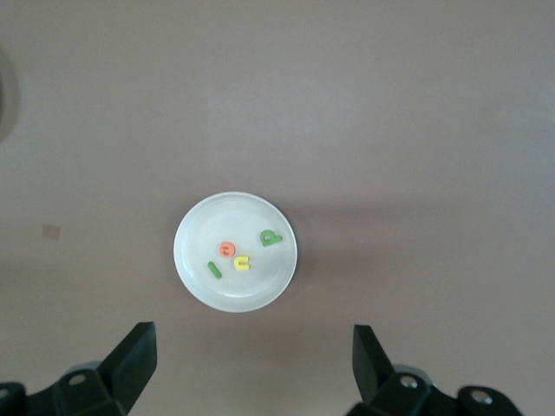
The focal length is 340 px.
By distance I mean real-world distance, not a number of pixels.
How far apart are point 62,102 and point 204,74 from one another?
0.777ft

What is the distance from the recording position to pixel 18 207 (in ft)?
1.856

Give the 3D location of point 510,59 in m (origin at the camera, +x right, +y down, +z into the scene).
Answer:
(0.346, -0.225, 0.498)

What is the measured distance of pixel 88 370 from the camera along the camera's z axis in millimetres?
109

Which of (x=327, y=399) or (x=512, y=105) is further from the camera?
(x=327, y=399)

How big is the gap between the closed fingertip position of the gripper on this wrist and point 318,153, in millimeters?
403

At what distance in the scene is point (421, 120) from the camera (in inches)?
20.36

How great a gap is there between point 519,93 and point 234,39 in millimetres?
441

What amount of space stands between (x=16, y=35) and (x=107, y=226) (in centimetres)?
32.7

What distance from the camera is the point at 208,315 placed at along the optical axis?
0.582m

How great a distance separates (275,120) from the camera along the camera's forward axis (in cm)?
52.7

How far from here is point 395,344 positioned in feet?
1.882

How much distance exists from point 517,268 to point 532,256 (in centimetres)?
3.1

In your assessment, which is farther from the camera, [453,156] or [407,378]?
[453,156]

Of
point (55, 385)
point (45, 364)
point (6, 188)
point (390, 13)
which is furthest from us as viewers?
point (45, 364)

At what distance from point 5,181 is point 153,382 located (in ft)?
1.422

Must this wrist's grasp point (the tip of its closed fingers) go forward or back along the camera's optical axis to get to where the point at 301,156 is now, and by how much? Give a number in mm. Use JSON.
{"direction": "forward", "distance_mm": 370}

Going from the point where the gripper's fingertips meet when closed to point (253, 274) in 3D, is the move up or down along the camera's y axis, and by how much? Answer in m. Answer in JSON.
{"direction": "down", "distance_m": 0.049}

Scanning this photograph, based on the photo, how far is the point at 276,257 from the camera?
554 millimetres

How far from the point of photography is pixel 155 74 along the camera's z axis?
1.715 ft

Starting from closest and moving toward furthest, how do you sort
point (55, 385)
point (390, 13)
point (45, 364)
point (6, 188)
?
1. point (55, 385)
2. point (390, 13)
3. point (6, 188)
4. point (45, 364)

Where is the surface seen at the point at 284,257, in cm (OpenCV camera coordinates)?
(0.8, 7.9, 54.9)

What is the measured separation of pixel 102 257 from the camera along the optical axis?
0.574 meters

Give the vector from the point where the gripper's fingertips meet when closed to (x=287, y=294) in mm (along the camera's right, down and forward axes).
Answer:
(24, 84, 406)

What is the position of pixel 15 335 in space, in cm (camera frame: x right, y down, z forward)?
(-47.9, 22.9, 60.3)

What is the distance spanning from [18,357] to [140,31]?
0.614 m

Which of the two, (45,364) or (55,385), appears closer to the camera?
(55,385)
